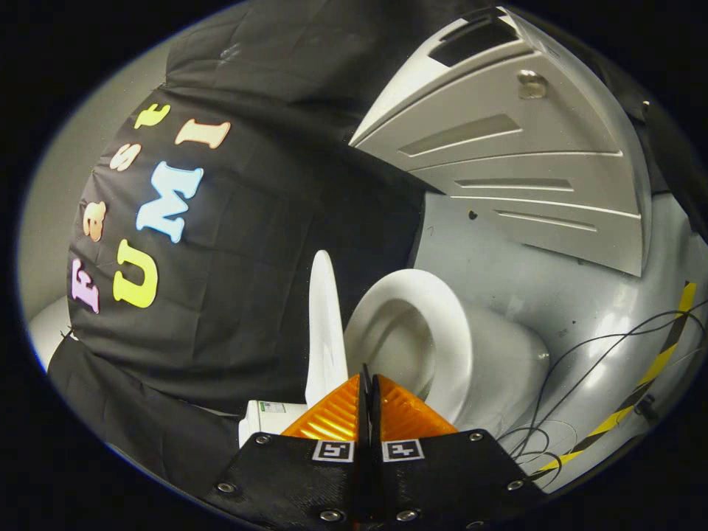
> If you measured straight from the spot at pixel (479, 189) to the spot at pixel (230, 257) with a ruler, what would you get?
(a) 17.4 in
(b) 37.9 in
(b)
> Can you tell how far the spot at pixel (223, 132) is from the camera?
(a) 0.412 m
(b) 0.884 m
(b)
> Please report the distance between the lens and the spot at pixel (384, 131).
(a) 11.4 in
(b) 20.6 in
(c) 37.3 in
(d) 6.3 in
(a)
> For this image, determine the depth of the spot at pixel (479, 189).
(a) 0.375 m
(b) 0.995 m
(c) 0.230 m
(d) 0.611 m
(a)
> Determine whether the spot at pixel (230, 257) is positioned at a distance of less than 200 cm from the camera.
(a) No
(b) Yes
(b)
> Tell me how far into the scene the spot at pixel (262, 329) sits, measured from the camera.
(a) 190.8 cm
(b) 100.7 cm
(b)
